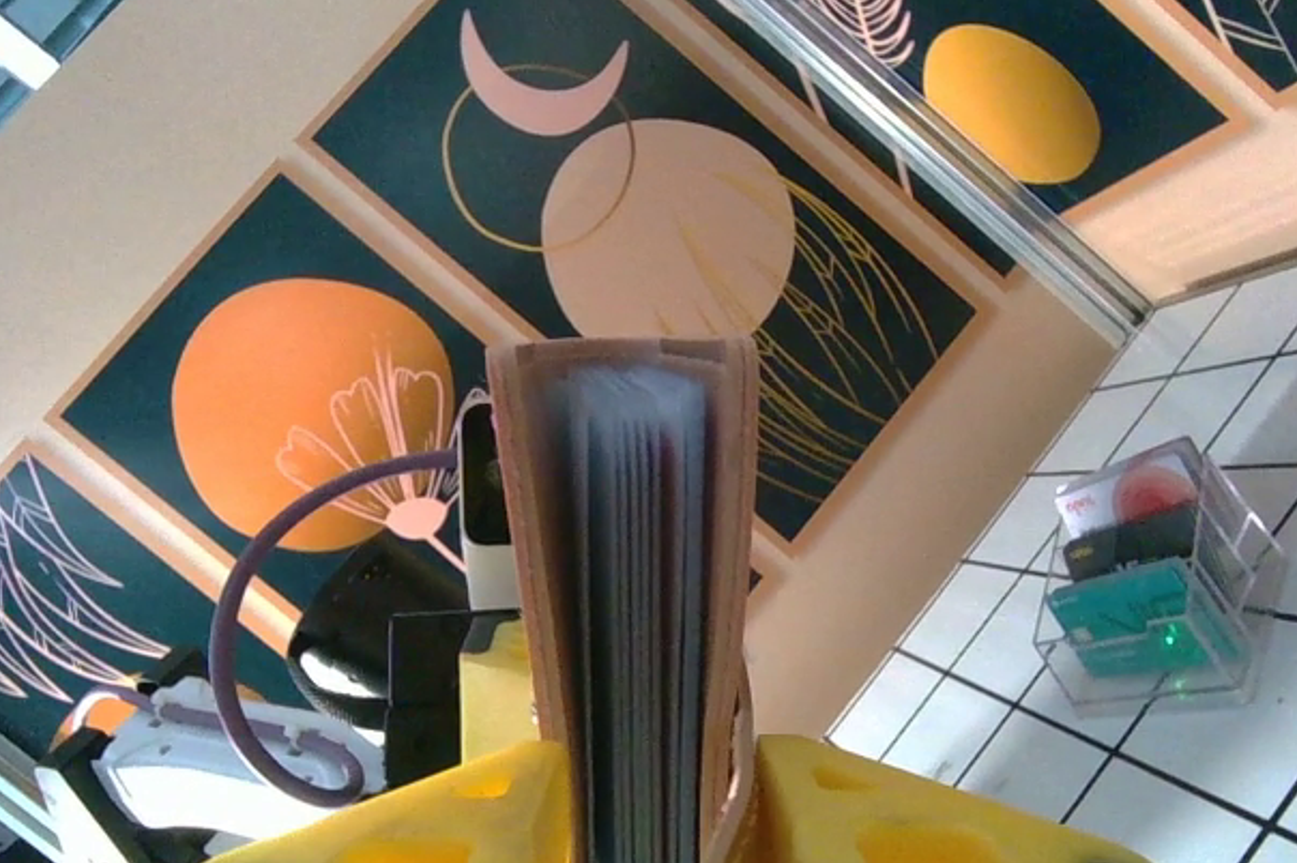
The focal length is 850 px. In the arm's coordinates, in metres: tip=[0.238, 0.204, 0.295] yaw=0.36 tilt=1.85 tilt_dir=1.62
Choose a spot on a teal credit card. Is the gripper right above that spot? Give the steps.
Teal credit card: pixel (1147, 619)
Spot straight below the gripper: (658, 781)
Gap right in the image ≈ 0.125 m
Gap up in the image ≈ 0.341 m
Image right, in the arm's axes = (cos(yaw), sin(yaw)) = (cos(0.36), sin(0.36)) = (0.936, 0.352)
Image up, in the arm's axes = (-sin(yaw), cos(yaw)) = (-0.352, 0.936)
Move = gap right × image right + gap up × image up = 0.125 × (0.936, 0.352) + 0.341 × (-0.352, 0.936) = (-0.003, 0.363) m
Goal = tip + move = (0.238, 0.204) + (-0.003, 0.363) = (0.235, 0.567) m
Distance to move = √((-0.003)² + 0.363²) = 0.363 m
Lined up (within 0.02 m)? 0.363 ≥ 0.02, so no
